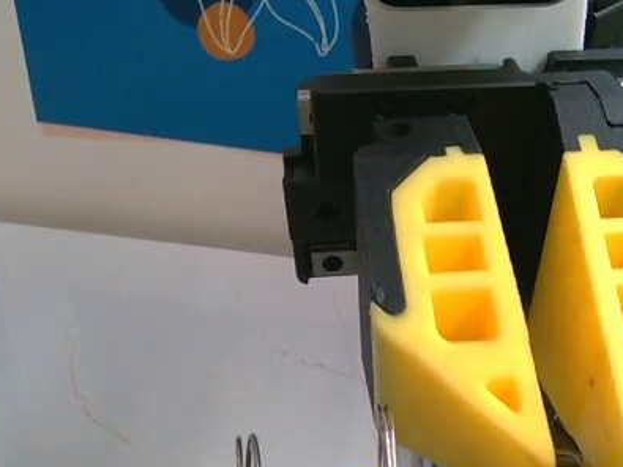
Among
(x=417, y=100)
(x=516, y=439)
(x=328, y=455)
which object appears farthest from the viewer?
(x=328, y=455)

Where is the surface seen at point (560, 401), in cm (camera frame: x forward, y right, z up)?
(12.2, 5.2, -3.5)

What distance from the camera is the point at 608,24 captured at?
23.0cm

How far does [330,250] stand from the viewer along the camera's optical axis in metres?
0.17

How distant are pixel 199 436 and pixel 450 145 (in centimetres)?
47.8

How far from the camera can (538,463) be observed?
0.09m

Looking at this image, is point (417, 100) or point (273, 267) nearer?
point (417, 100)

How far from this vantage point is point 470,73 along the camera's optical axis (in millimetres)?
138

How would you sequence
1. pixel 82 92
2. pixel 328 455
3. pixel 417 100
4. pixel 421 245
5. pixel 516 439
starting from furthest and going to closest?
pixel 82 92 → pixel 328 455 → pixel 417 100 → pixel 421 245 → pixel 516 439

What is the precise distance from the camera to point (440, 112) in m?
0.14

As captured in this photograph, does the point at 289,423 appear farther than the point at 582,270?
Yes

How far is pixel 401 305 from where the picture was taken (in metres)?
0.11

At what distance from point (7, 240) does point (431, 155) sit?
2.539 ft

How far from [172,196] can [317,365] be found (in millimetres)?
314

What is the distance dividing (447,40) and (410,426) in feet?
0.30

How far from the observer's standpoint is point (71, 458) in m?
0.52

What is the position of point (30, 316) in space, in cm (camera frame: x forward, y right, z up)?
(67.5, -29.0, -8.7)

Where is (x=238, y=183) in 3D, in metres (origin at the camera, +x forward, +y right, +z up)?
(0.791, -0.088, 0.061)

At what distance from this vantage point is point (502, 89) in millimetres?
132

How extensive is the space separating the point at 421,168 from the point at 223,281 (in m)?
0.64

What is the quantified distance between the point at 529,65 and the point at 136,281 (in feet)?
2.12

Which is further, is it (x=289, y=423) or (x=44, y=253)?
(x=44, y=253)

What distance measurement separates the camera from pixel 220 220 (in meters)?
0.82
